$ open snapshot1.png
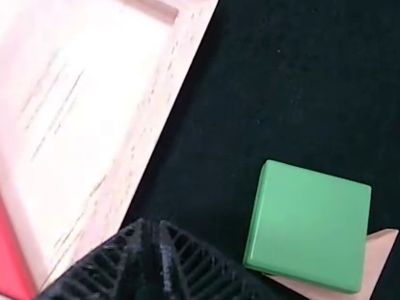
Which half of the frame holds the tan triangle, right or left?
Right
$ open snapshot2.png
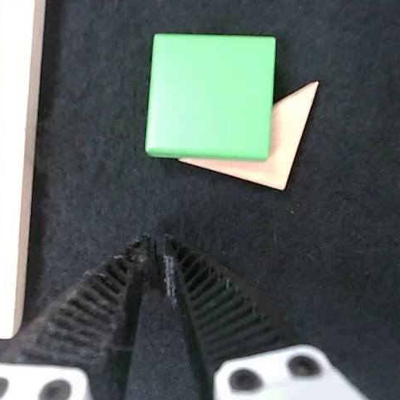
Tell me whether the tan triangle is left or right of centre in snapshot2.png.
Right
